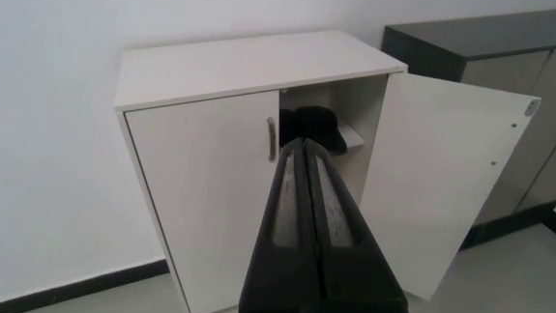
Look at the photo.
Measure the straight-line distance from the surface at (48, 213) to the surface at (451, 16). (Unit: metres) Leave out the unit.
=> 1.416
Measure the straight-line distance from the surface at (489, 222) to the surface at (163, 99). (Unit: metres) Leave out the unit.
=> 1.400
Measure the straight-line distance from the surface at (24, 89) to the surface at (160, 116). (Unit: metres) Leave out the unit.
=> 0.462
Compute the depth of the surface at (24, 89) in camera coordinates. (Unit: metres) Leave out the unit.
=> 0.761
